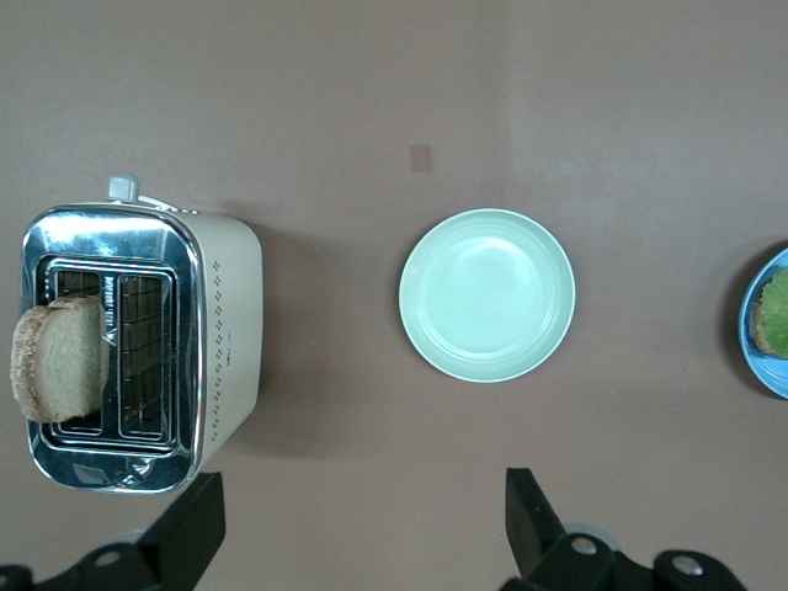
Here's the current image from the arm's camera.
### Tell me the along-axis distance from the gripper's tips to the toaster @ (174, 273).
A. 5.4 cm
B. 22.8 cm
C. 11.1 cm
B

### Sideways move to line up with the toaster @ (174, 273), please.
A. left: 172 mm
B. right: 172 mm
A

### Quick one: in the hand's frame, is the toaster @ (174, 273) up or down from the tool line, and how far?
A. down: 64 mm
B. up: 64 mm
B

